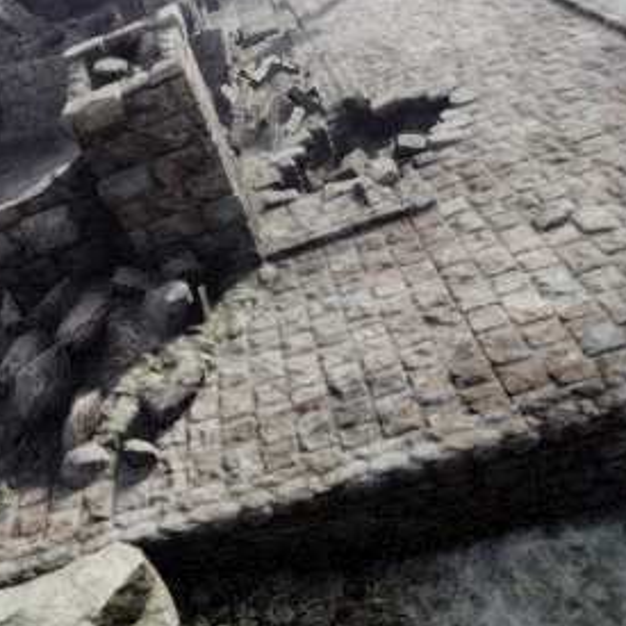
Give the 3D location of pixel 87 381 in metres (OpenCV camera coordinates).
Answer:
(-2.29, 0.69, 7.07)

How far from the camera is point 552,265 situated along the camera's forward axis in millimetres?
6990

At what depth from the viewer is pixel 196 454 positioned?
6.23m

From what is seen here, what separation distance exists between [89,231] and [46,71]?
18.3ft

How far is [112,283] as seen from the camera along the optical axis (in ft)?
25.9

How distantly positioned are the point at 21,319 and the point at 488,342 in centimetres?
483

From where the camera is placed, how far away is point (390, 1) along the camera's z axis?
15.5m

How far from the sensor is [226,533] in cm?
553

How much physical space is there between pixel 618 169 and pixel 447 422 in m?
3.76

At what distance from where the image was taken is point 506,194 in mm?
8193

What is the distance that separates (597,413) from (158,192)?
4.74 m

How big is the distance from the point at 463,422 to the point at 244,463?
1775 mm

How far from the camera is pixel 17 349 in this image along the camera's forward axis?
7.23 meters

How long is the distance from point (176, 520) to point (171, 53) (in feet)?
14.7

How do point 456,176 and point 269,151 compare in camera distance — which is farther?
point 269,151

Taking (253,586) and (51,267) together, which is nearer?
(253,586)

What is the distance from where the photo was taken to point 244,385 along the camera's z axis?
6804mm

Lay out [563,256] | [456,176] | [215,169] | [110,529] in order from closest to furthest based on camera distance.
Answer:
[110,529] < [563,256] < [215,169] < [456,176]

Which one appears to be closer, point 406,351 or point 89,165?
point 406,351

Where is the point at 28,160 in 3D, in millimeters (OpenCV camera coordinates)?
(-5116, -2713, 12555)

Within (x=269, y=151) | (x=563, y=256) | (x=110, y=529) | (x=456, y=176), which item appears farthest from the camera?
(x=269, y=151)

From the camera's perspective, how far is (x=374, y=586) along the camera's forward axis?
5769mm

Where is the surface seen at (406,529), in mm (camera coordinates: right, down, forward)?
(692, 1692, 5745)
